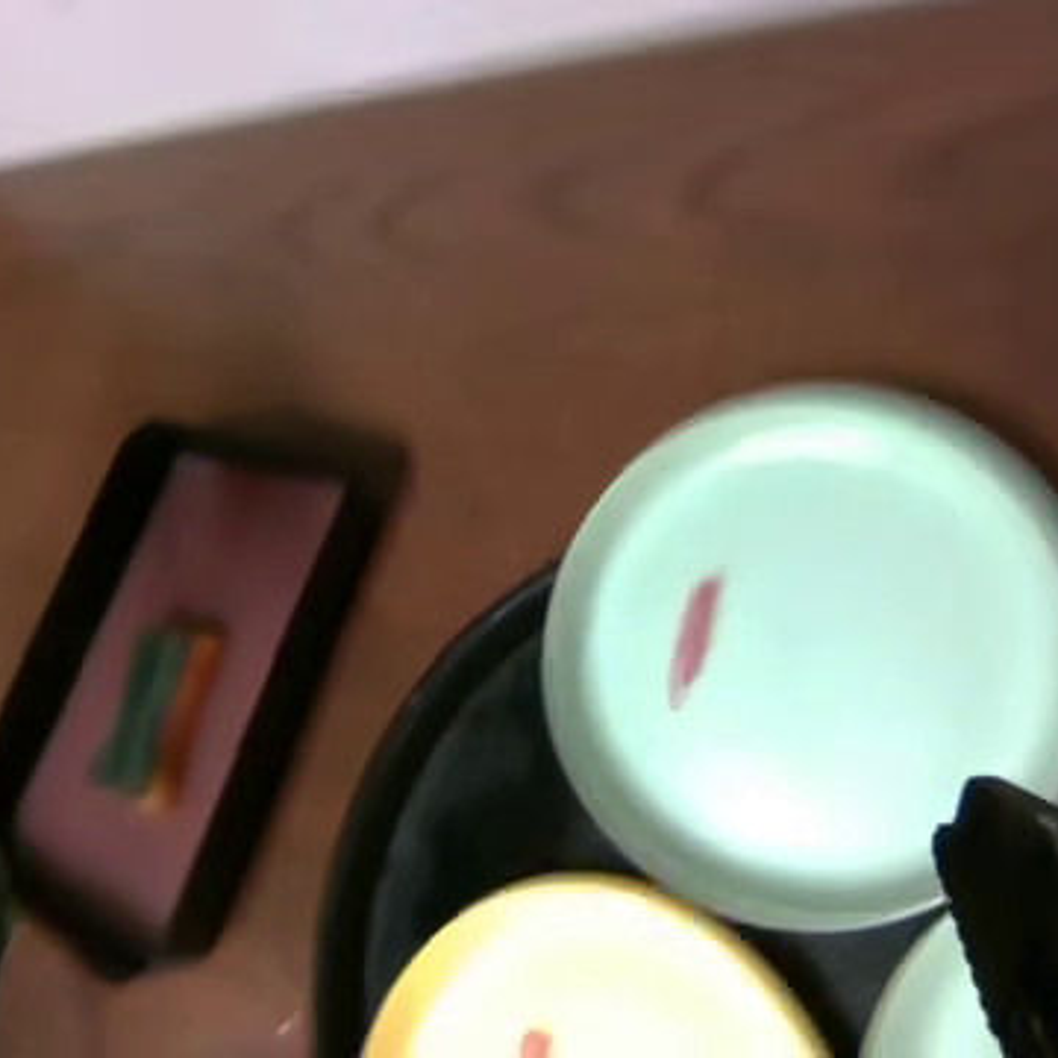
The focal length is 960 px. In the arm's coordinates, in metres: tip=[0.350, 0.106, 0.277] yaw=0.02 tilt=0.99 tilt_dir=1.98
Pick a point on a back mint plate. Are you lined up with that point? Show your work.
Back mint plate: pixel (830, 653)
Going straight down, the gripper lands at: (885, 957)
Gap right in the image ≈ 0.002 m
Gap up in the image ≈ 0.099 m
Image right, in the arm's axes = (cos(yaw), sin(yaw)) = (cos(0.02), sin(0.02)) = (1.000, 0.020)
Image up, in the arm's axes = (-sin(yaw), cos(yaw)) = (-0.020, 1.000)
Move = gap right × image right + gap up × image up = 0.002 × (1.000, 0.020) + 0.099 × (-0.020, 1.000) = (0.000, 0.099) m
New position = tip + move = (0.350, 0.106) + (0.000, 0.099) = (0.350, 0.205) m
Length of the move = √(0.000² + 0.099²) = 0.099 m
Lined up (within 0.02 m)? 0.099 ≥ 0.02, so no
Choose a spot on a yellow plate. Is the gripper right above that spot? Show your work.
Yellow plate: pixel (592, 985)
Going straight down, the gripper lands at: (885, 957)
Gap right in the image ≈ -0.103 m
Gap up in the image ≈ -0.008 m
Image right, in the arm's axes = (cos(yaw), sin(yaw)) = (cos(0.02), sin(0.02)) = (1.000, 0.020)
Image up, in the arm's axes = (-sin(yaw), cos(yaw)) = (-0.020, 1.000)
Move = gap right × image right + gap up × image up = -0.103 × (1.000, 0.020) + (-0.008) × (-0.020, 1.000) = (-0.103, -0.010) m
New position = tip + move = (0.350, 0.106) + (-0.103, -0.010) = (0.247, 0.096) m
Length of the move = √((-0.103)² + (-0.010)²) = 0.103 m
Lined up (within 0.02 m)? 0.103 ≥ 0.02, so no
